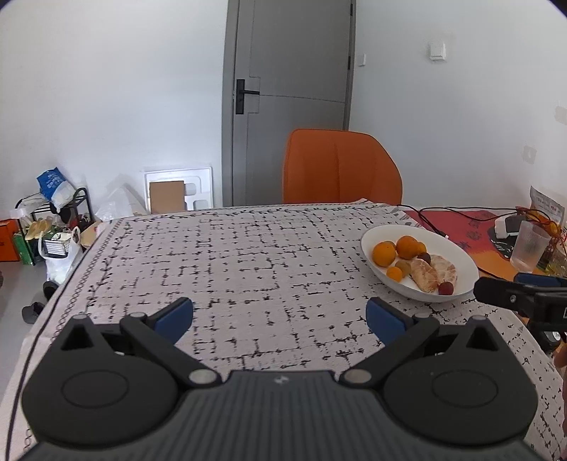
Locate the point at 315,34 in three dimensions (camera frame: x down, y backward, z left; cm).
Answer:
(-137.7, -140.3, -22.7)

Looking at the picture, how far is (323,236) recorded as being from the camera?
483mm

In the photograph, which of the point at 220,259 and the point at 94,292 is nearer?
the point at 94,292

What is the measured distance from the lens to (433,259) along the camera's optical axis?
399mm

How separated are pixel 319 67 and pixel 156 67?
107.8 cm

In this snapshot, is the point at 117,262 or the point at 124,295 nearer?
the point at 124,295

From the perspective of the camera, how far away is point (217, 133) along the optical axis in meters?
1.597

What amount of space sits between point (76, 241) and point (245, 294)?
153.4cm

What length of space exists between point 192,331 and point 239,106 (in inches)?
62.64

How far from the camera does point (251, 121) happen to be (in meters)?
1.607

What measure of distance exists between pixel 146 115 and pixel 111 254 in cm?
143.2

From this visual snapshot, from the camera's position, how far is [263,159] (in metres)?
1.745

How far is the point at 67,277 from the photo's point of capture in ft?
1.055

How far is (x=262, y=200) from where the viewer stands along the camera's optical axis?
6.155 feet

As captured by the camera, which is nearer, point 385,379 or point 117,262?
point 385,379

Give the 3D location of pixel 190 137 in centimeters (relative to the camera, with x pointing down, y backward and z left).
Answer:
(-64.7, -156.3, 59.2)

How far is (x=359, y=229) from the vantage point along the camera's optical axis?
1.691ft

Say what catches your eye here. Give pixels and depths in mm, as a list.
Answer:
- small red fruit (445, 288): 324 mm
- patterned tablecloth (248, 270): 376 mm
